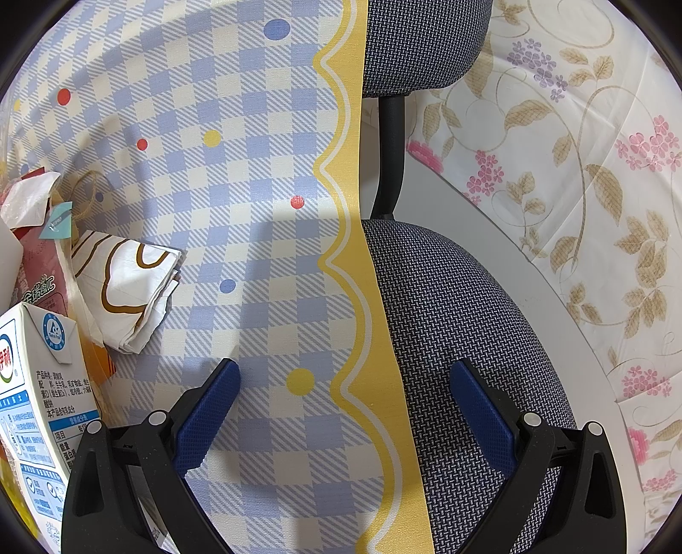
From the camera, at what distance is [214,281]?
141 mm

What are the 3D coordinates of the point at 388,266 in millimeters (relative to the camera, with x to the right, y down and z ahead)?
(26, -14, 152)

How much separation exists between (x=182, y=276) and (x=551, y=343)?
12.57 inches

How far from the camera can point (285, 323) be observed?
12.8cm

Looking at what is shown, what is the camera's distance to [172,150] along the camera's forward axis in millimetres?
133

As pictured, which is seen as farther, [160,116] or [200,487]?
[160,116]

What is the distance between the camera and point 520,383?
4.27 inches

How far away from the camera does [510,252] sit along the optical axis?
256mm

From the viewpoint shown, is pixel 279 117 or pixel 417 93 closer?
pixel 279 117

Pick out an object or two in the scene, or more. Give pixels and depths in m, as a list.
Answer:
- crumpled napkin (127, 290): 0.129 m

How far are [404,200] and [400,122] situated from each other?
0.457ft

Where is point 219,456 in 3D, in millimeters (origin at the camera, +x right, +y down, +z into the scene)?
(-53, 71, 87)

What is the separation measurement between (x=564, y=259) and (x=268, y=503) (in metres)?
0.32

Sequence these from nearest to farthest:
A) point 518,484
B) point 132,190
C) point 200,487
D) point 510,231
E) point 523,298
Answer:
point 518,484, point 200,487, point 132,190, point 523,298, point 510,231

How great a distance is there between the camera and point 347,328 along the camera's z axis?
0.13m

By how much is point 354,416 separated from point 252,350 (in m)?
0.06

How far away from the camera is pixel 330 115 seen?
140mm

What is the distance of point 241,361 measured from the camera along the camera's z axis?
0.12 m
